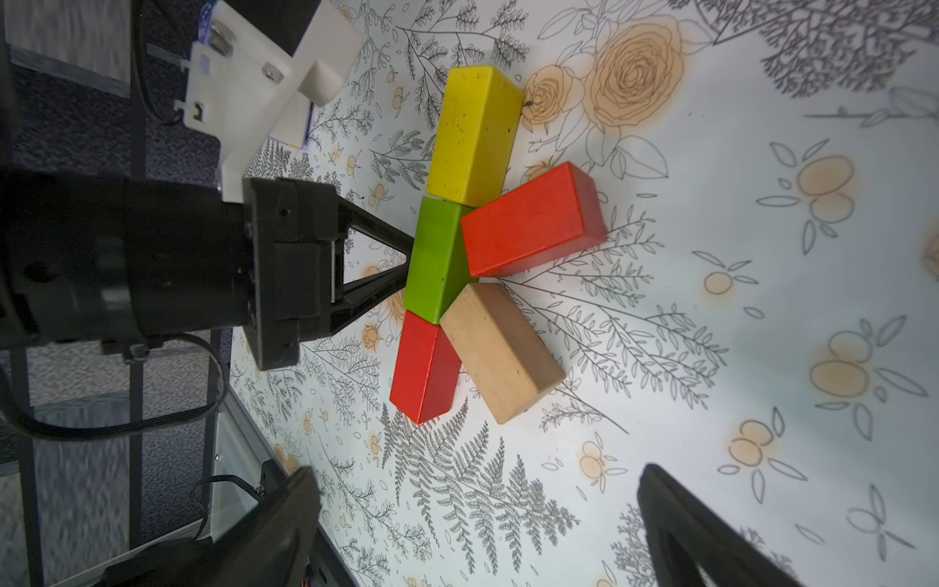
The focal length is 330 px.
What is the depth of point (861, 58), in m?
0.103
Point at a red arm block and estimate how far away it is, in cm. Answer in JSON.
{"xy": [428, 361], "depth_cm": 18.3}
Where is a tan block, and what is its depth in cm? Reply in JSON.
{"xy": [513, 370], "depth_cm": 14.9}
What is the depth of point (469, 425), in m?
0.203
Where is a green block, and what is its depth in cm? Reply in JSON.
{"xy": [438, 274], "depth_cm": 17.6}
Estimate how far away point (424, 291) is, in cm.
18.3
